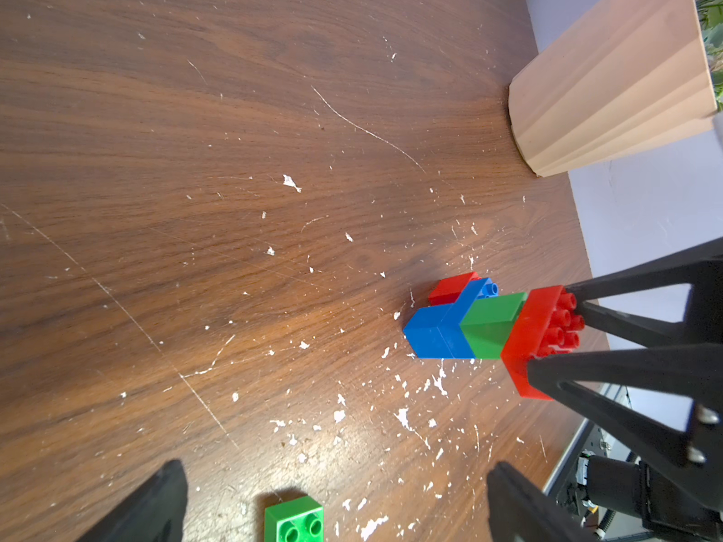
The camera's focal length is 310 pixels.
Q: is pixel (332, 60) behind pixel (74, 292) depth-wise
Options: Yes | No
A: Yes
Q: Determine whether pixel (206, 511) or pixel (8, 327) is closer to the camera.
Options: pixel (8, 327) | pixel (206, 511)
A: pixel (8, 327)
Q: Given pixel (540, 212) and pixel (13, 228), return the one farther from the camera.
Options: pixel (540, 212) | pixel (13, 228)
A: pixel (540, 212)
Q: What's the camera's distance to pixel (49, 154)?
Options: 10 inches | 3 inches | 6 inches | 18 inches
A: 6 inches
